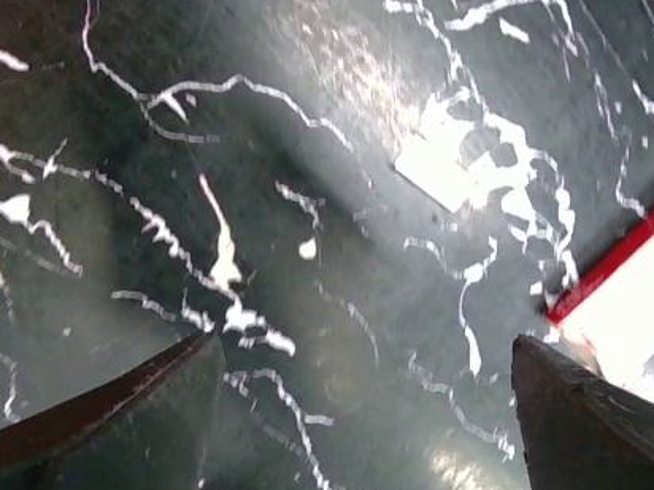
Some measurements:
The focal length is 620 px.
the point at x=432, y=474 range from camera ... 23.2 cm
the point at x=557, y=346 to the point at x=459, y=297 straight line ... 4.6 cm
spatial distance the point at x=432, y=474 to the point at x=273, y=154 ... 13.7 cm
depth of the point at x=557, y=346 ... 22.3 cm
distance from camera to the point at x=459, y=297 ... 21.1 cm
